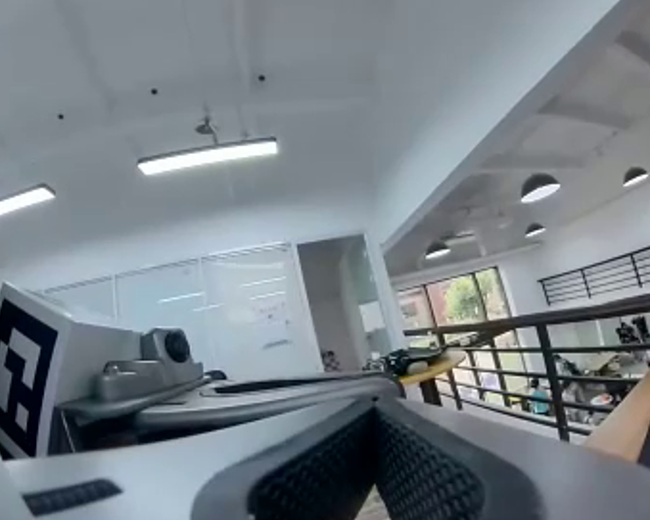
Tell me the distance from the viewpoint to pixel (301, 325). A rough figure will do. Use a full sentence.

Pixel (301, 325) sits 3.3 meters from the camera.

How far is pixel (493, 311) from me, looking through this camera? A rough figure will do. Use a full sentence.

In this image, the depth of pixel (493, 311) is roughly 6.8 meters.

Let me know the depth of pixel (252, 75). A rough figure will do. Use a full sentence.

Pixel (252, 75) has a depth from the camera of 2.6 meters.

what depth is pixel (167, 187) at
A rough figure will do. Use a full sentence.

From the viewpoint of this photo, pixel (167, 187) is 3.5 meters away.

